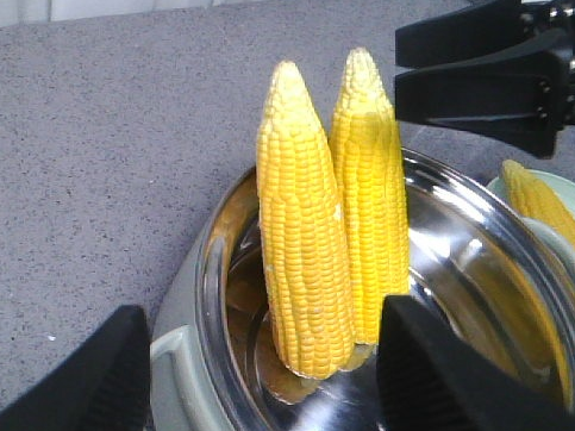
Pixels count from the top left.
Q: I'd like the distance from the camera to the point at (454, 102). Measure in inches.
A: Roughly 10.2 in from the viewpoint.
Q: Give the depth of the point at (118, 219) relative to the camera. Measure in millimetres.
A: 427 mm or so.
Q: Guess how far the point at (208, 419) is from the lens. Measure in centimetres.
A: About 26.3 cm from the camera.
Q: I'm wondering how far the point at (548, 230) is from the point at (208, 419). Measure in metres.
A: 0.262 m
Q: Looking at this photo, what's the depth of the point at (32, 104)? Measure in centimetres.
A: Looks like 45.7 cm.
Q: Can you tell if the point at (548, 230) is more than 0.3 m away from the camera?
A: yes
